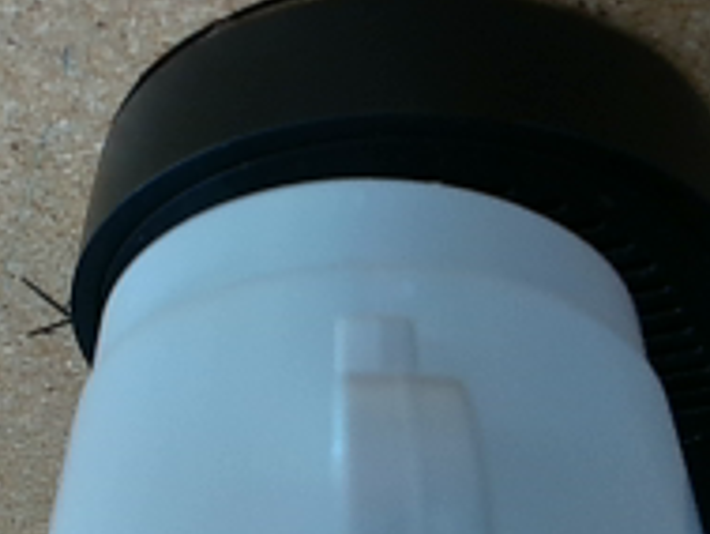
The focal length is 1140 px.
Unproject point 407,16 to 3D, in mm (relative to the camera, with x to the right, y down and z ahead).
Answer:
(8, -37, 171)

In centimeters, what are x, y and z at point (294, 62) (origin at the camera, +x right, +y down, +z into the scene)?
(-0.9, -3.0, 16.9)

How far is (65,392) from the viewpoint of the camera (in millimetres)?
280

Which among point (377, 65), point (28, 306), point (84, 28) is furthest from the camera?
point (28, 306)

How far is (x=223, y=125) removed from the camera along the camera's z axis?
0.548 ft

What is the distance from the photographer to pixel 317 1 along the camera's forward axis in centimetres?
17.6

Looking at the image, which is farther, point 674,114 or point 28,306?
point 28,306

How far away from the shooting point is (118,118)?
19.6 cm

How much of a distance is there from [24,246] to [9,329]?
3.3cm

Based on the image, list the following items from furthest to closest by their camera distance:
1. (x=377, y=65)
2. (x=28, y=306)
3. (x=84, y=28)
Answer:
1. (x=28, y=306)
2. (x=84, y=28)
3. (x=377, y=65)

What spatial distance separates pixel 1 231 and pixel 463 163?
0.356 ft

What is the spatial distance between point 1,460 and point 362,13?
190mm

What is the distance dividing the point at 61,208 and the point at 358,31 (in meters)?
0.083

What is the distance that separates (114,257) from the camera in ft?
0.606

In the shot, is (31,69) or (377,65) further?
(31,69)

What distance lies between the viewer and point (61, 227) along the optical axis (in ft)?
0.747

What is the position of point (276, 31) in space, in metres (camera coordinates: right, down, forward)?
(-0.012, -0.036, 0.175)

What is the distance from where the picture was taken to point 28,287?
0.245 m

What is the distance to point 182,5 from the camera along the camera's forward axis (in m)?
0.182

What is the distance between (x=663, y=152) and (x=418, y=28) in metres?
0.039

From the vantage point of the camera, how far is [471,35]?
169 mm

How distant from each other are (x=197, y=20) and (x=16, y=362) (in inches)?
4.68

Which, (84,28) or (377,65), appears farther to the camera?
(84,28)
